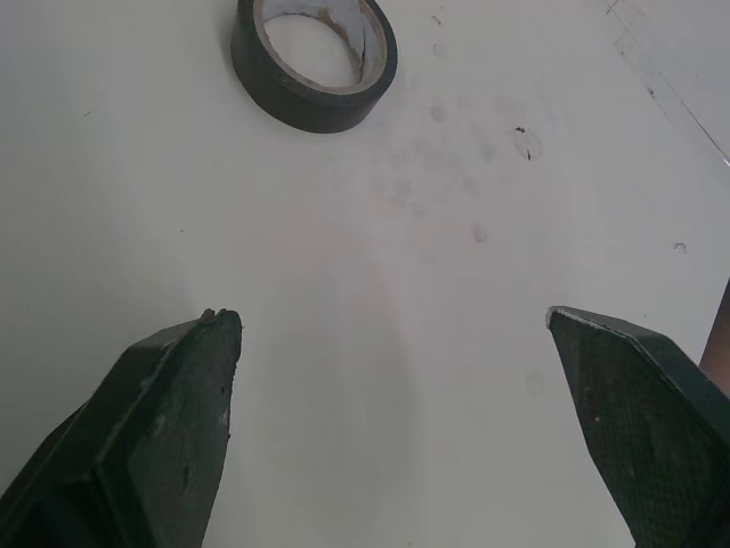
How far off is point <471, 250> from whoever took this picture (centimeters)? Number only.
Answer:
15
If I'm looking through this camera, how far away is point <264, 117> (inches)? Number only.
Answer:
5
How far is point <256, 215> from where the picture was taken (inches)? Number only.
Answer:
5
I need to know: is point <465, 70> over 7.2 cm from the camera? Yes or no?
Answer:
yes
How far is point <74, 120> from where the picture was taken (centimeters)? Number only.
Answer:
11
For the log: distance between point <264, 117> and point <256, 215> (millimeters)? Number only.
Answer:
32
